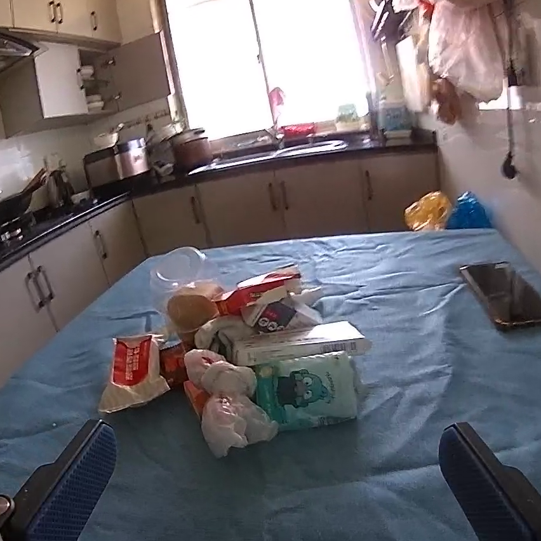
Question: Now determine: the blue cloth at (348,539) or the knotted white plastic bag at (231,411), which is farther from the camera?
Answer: My answer is the knotted white plastic bag.

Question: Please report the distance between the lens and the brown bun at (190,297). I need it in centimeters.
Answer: Depth: 41.3 cm.

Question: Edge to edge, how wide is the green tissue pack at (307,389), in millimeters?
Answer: Around 55 mm across.

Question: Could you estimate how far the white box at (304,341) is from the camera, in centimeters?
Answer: Close to 33.3 cm.

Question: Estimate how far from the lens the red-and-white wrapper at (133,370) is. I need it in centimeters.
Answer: I'd say 36.3 cm.

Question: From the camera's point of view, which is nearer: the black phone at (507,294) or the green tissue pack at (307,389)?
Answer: Closer: the green tissue pack

